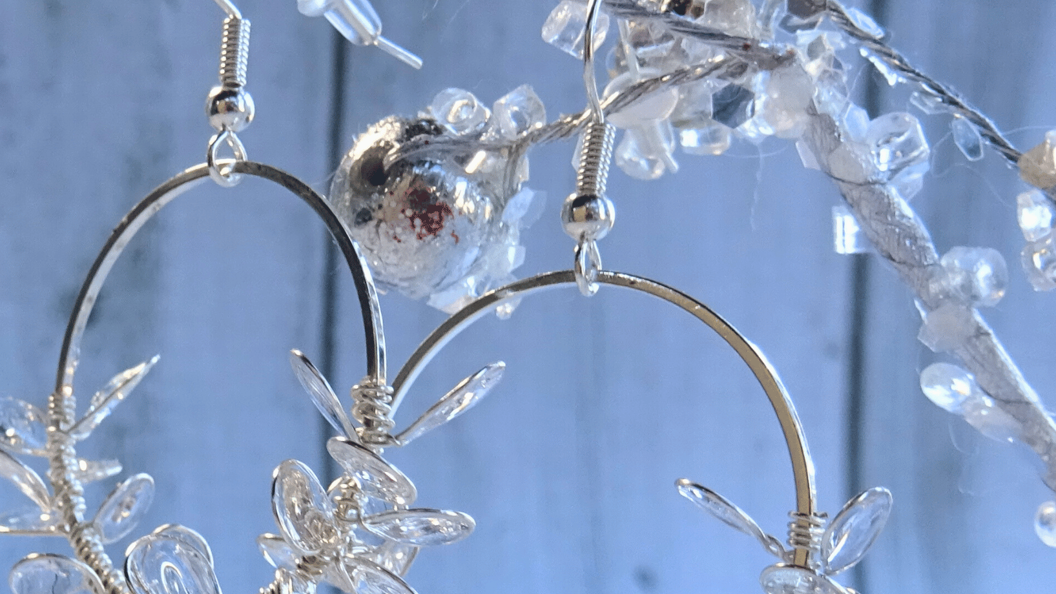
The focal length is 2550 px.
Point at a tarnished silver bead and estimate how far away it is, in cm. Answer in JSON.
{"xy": [416, 205], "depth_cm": 15.8}
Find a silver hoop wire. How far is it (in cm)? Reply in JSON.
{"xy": [678, 302], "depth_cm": 15.4}
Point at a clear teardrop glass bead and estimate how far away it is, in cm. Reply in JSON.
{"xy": [422, 526], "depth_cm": 15.7}
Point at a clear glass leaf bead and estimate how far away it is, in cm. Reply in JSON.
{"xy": [57, 584], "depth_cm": 17.5}
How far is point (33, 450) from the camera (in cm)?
18.1
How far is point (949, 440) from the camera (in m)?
0.230
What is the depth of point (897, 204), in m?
0.156
